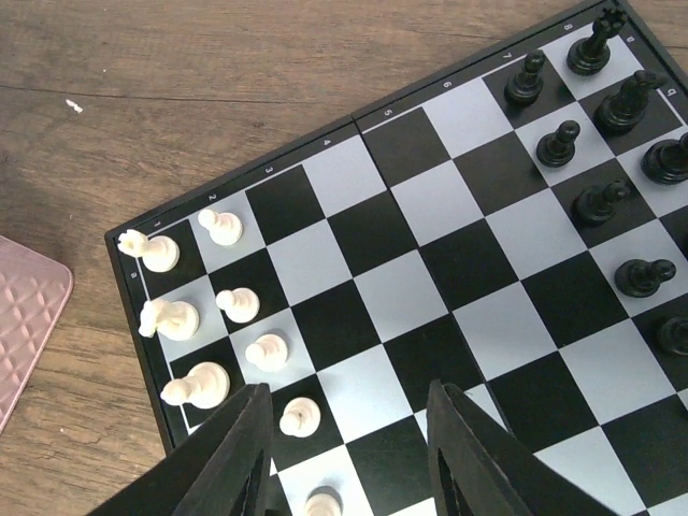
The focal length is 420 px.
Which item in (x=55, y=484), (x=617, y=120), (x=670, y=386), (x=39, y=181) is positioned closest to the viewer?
(x=670, y=386)

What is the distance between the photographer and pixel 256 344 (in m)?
0.168

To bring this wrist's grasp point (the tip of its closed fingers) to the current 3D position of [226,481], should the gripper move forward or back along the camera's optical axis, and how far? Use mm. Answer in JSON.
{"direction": "back", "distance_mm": 32}

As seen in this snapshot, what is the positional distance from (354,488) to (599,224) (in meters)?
0.151

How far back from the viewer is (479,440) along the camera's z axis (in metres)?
0.065

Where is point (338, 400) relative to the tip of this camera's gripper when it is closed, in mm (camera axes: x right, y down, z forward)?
(-3, 27, 85)

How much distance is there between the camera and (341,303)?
18.9cm

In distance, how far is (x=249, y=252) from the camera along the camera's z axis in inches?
7.91

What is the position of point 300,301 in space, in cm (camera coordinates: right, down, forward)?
(-1.9, 2.0, 19.2)

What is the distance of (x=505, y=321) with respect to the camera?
0.176 metres

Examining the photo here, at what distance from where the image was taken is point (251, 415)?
77 mm

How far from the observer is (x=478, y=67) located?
0.669 feet

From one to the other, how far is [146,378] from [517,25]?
0.262m

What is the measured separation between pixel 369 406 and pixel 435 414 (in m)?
0.095

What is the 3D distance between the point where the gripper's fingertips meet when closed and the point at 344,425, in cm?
9.0

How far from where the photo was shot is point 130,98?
252 millimetres

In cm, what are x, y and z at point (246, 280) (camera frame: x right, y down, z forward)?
(-4.5, 1.0, 19.8)

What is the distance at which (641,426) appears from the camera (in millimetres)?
160

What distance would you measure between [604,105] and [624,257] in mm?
68

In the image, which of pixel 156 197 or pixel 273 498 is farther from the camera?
pixel 156 197

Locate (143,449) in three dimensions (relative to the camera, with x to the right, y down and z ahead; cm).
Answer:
(-9.8, 9.5, 20.6)

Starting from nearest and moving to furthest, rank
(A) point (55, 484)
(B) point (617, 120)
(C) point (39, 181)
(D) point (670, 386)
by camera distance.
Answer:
(D) point (670, 386) < (B) point (617, 120) < (A) point (55, 484) < (C) point (39, 181)

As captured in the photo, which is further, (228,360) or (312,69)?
(312,69)

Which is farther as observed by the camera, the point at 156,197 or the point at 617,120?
the point at 156,197

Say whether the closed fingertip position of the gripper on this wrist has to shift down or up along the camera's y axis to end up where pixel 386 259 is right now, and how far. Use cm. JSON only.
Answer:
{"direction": "up", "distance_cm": 3.4}

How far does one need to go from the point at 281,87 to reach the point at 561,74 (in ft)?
0.474

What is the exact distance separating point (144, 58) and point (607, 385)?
0.301m
